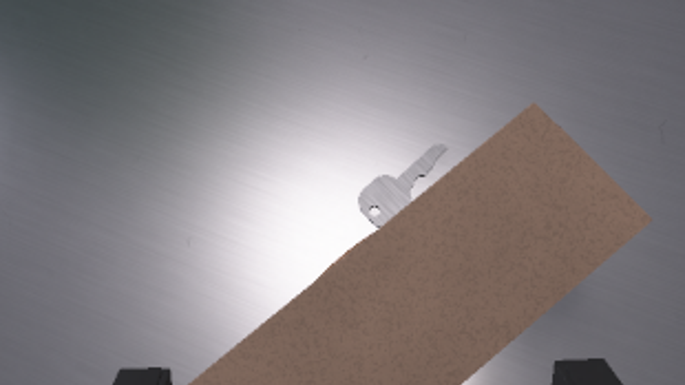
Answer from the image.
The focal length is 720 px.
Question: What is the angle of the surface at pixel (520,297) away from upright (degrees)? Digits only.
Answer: 90

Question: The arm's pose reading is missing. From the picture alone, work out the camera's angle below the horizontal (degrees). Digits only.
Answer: 74

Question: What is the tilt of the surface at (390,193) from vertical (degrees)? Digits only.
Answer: 90

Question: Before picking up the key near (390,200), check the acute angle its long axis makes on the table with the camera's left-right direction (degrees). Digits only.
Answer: 42

